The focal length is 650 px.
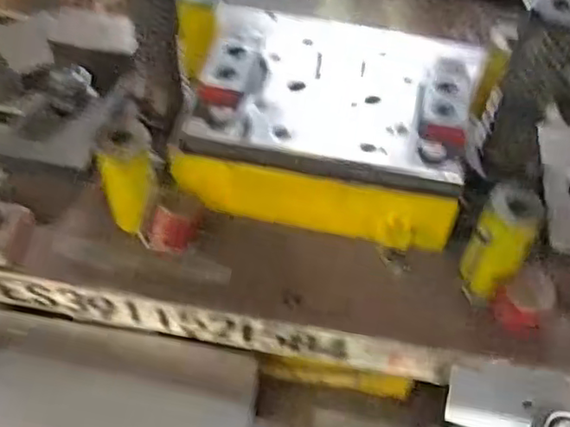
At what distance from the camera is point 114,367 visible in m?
0.59

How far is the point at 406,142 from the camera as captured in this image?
0.53 m

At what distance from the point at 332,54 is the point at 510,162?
18.4 centimetres

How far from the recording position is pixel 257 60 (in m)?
0.57

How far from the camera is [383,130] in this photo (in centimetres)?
53.4

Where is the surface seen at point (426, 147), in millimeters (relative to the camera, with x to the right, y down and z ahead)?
(113, -53, 517)

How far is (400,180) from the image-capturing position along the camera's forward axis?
0.52m

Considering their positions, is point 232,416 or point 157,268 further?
point 232,416

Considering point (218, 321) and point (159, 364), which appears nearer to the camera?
point (218, 321)

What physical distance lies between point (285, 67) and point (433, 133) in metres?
0.14

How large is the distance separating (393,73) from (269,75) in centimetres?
11.0

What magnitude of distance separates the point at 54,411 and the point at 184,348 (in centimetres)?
12.0

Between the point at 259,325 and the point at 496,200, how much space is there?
0.688ft

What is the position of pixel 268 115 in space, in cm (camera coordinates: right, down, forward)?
(-1.3, -8.0, 53.7)

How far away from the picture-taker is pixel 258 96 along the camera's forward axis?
549 millimetres

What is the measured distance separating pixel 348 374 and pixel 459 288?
13.0 centimetres

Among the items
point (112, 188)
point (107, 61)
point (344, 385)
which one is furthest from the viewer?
point (107, 61)

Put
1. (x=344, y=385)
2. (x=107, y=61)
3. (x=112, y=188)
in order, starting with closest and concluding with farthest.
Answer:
(x=112, y=188) < (x=344, y=385) < (x=107, y=61)

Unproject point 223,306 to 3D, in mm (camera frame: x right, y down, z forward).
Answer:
(-50, 76, 538)

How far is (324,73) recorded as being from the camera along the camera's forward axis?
57.5 cm

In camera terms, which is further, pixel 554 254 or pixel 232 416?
pixel 232 416

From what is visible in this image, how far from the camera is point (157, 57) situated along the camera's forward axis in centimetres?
54.1

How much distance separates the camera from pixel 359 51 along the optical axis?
1.944 feet
